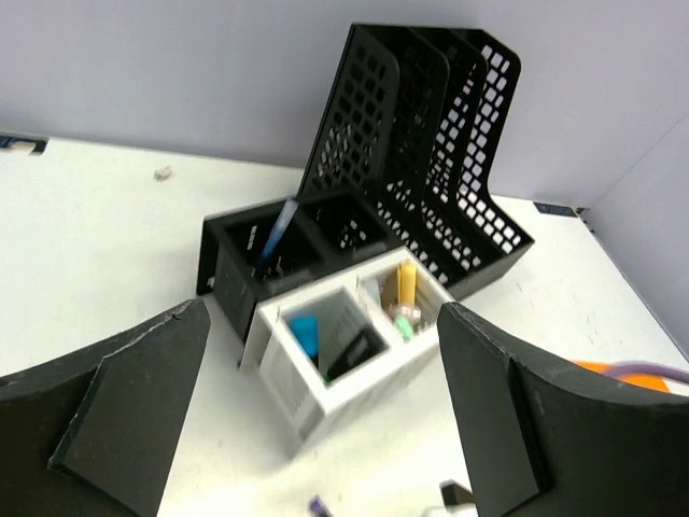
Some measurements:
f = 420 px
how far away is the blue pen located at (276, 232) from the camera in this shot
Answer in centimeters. 43.8 cm
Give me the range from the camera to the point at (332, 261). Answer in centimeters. 42.0 cm
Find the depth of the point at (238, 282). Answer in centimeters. 39.7 cm
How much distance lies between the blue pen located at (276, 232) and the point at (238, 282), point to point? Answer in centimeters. 7.1 cm
